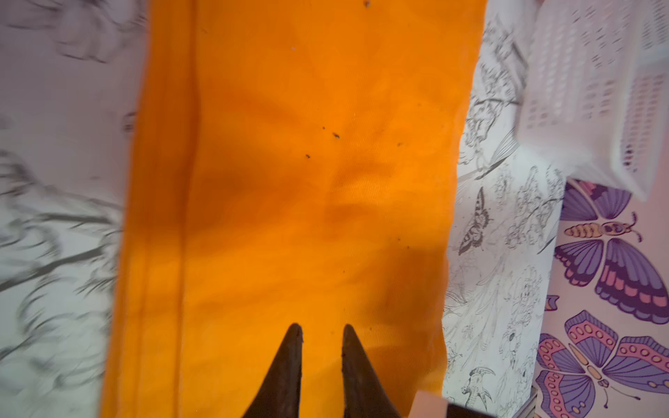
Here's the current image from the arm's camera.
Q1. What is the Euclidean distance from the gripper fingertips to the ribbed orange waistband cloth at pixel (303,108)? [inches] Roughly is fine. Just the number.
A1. 5

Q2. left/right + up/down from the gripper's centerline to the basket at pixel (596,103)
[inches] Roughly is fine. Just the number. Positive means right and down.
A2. [11, -3]

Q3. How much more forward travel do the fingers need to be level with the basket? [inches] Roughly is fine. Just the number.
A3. 8

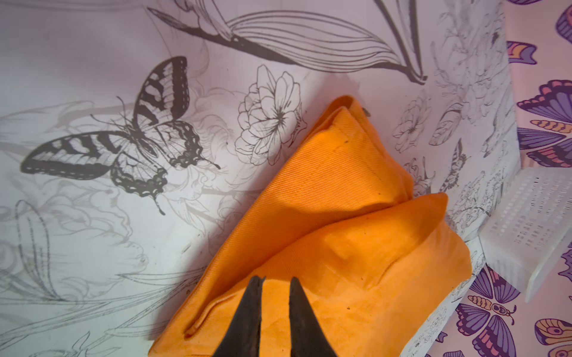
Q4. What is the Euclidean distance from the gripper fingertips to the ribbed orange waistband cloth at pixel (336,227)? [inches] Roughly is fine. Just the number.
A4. 4

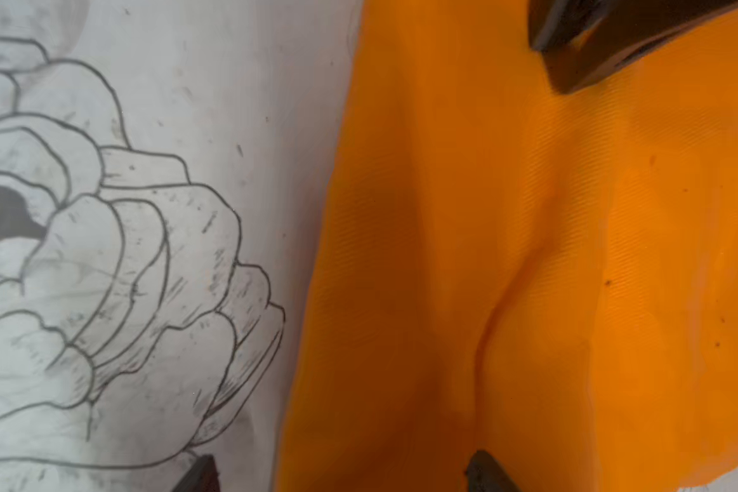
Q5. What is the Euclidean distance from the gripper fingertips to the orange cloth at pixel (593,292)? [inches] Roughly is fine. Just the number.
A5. 4

